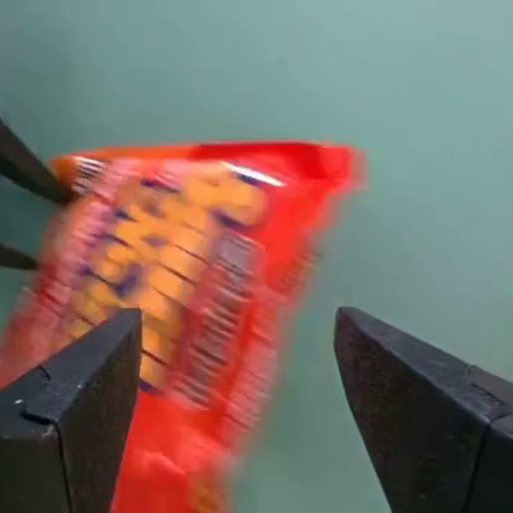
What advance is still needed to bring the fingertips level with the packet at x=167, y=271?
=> 38 millimeters
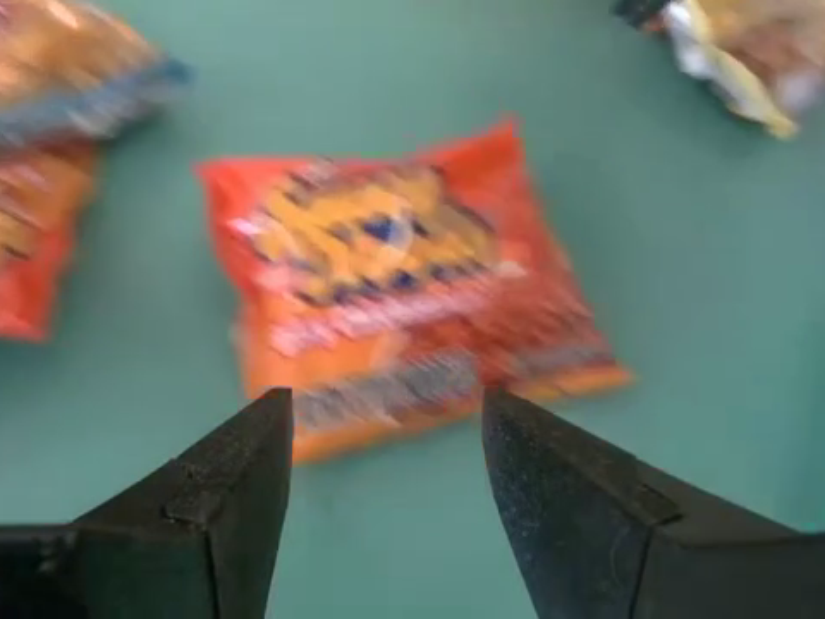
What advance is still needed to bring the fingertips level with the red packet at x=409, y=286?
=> 94 millimeters
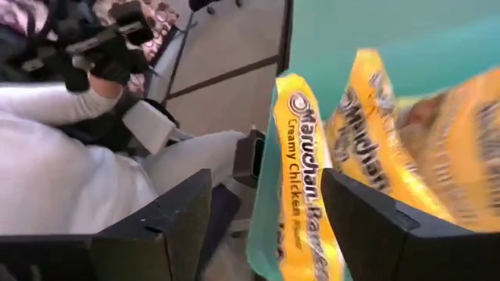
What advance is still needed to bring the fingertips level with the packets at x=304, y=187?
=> 21 millimeters
